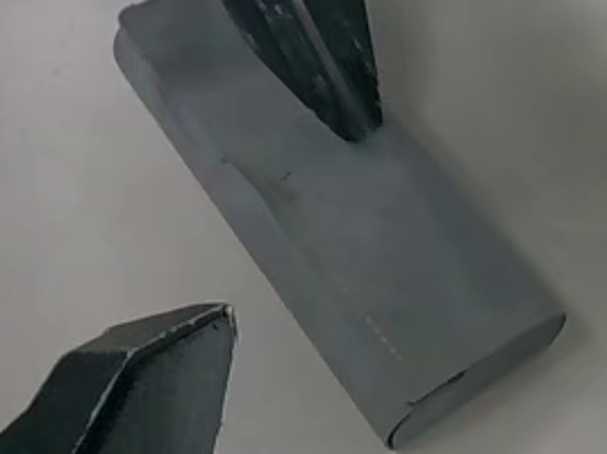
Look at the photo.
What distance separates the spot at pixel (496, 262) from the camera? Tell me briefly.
Depth: 247 mm.
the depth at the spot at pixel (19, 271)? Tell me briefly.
Around 285 mm.
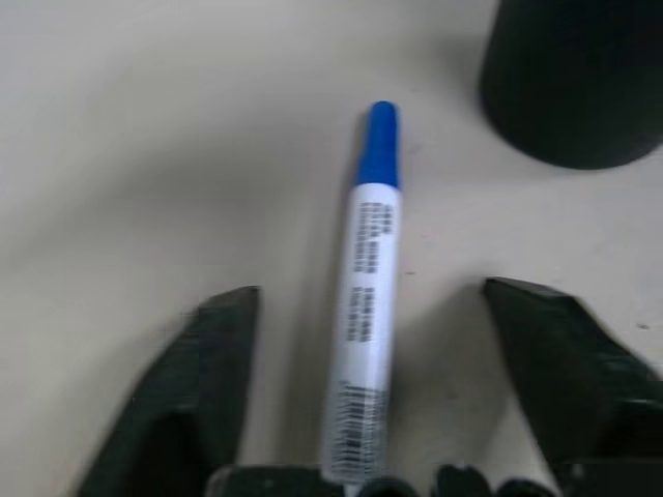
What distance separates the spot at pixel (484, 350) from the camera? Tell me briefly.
Depth: 96 mm.
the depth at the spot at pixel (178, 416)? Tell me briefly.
Around 61 mm.
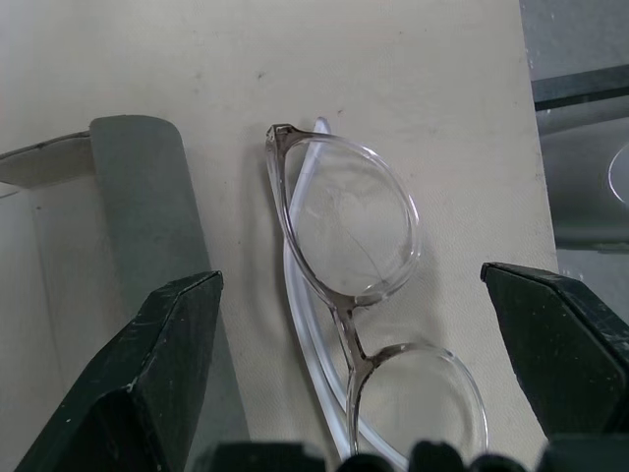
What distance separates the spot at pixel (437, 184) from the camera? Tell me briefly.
Depth: 148 mm.
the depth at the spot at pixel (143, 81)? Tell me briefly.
Around 155 mm.
